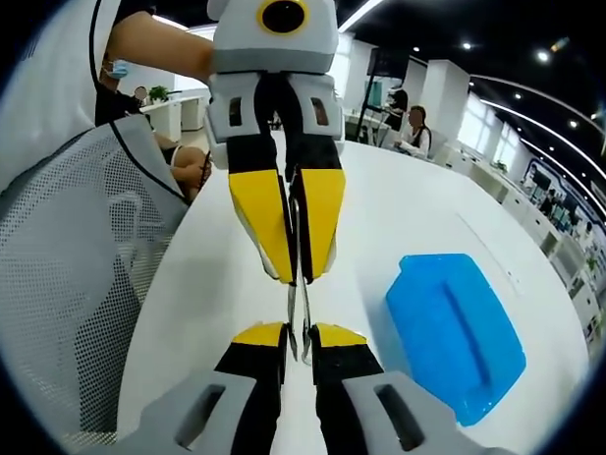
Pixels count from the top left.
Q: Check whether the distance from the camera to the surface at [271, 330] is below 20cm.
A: Yes.
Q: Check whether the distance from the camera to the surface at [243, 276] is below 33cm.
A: Yes.
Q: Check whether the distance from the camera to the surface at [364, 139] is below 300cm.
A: Yes.
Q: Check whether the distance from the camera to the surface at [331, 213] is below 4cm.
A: No.
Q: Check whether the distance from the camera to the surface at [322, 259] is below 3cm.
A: No.
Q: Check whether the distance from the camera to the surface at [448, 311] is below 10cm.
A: No.
